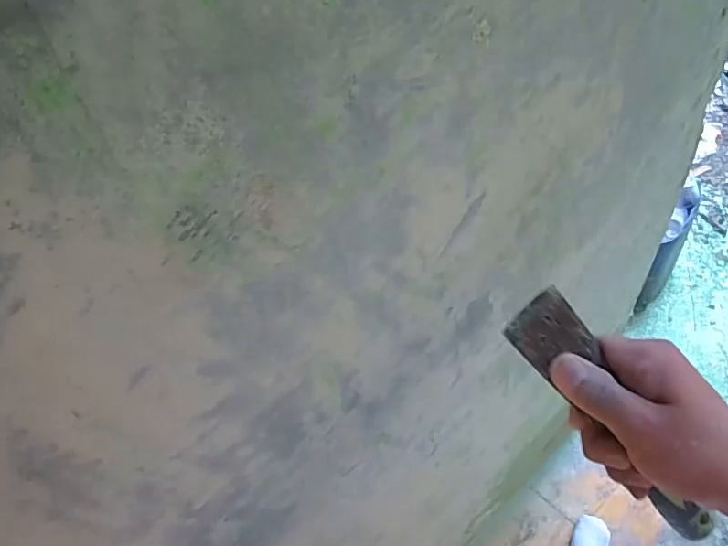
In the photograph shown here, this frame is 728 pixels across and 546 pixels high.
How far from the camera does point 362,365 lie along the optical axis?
0.27m

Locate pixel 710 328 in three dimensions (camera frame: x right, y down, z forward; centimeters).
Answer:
(104.2, 15.7, 146.4)

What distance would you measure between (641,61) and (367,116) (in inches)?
8.13

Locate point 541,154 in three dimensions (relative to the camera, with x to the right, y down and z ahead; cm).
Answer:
(8.8, -6.0, 26.7)

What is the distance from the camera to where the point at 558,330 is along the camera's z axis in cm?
27.5

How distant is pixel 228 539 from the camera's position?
27.4 cm

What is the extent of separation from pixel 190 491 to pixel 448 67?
19.6cm

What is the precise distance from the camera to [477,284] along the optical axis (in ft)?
1.02

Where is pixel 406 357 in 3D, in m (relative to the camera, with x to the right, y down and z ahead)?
(0.023, 0.046, 0.302)

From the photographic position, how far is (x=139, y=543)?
21.4cm

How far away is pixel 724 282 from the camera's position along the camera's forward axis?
1549 mm

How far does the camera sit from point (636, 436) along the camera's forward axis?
240 mm

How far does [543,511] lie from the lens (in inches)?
52.35

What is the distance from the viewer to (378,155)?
0.18 metres

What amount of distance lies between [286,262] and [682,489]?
8.31 inches
